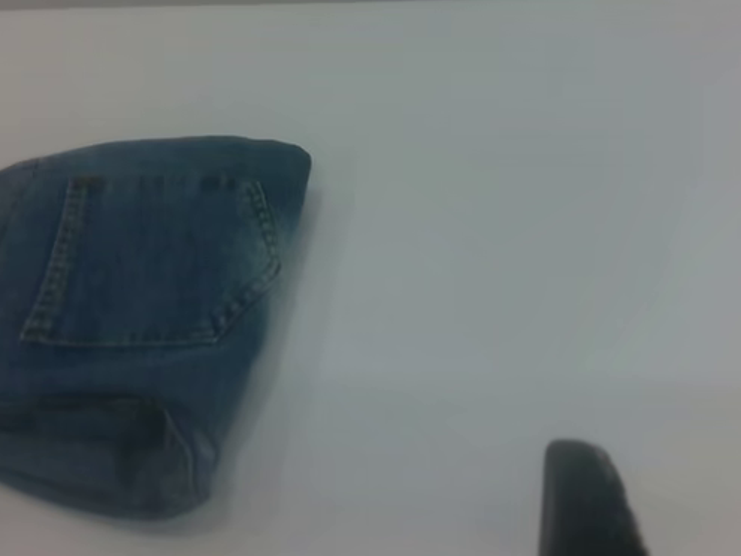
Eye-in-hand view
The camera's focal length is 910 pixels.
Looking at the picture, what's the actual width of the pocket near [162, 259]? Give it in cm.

Best guess: 10.9 cm.

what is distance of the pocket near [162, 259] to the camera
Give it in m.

0.443 m.

